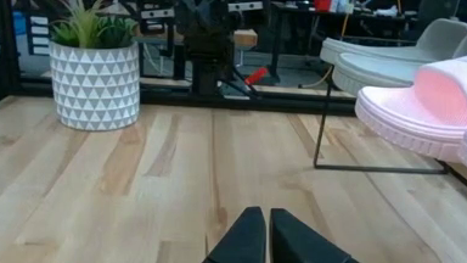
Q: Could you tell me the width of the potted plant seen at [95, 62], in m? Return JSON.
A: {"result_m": 0.126}
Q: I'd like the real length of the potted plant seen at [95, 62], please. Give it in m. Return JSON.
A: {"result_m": 0.179}
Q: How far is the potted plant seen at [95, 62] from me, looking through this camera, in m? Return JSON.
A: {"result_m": 0.564}
